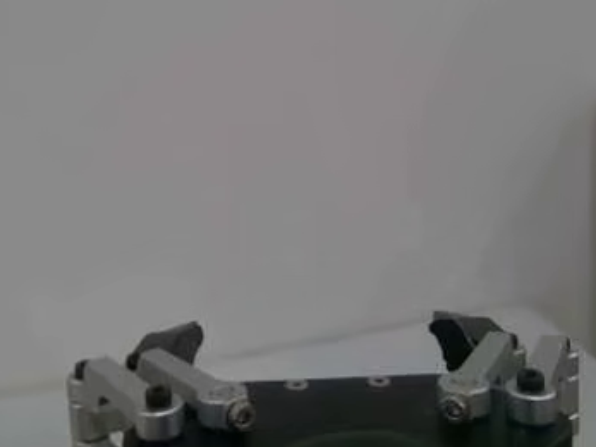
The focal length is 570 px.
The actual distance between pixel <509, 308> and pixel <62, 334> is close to 19.3 inches.
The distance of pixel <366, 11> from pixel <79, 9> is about 11.1 inches.
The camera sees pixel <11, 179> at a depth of 22.5 inches.
